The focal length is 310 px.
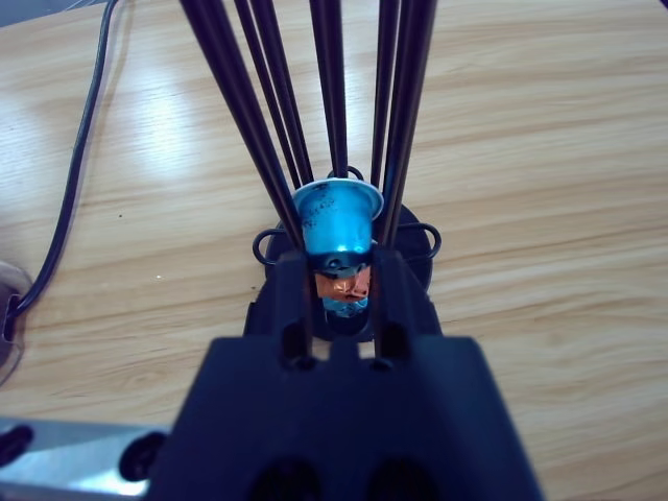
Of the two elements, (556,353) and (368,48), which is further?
(368,48)

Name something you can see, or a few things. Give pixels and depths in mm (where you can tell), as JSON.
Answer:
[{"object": "orange capsule", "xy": [336, 285]}, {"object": "teal capsule", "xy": [334, 219], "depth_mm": 105}, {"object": "dark cable", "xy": [74, 177]}]

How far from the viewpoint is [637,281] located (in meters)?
0.20

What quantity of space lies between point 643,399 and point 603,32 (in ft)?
1.12

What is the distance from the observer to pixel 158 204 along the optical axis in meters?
0.23

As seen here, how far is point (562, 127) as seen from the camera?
250 mm

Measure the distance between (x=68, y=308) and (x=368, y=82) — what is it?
28.9cm

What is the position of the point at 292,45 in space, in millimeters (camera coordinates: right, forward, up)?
(-47, 293, 209)

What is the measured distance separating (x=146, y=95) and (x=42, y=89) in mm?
112

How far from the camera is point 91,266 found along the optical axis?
215 mm

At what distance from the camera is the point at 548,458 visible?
0.17m

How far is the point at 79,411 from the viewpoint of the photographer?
18.0 centimetres

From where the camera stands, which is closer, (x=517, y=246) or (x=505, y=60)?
(x=517, y=246)

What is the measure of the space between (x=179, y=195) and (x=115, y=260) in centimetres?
6.3

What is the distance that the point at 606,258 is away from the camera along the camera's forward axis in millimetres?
210

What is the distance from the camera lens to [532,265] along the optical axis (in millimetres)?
209

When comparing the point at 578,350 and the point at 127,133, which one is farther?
the point at 127,133

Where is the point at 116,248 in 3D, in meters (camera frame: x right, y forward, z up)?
(-0.161, 0.220, 0.012)
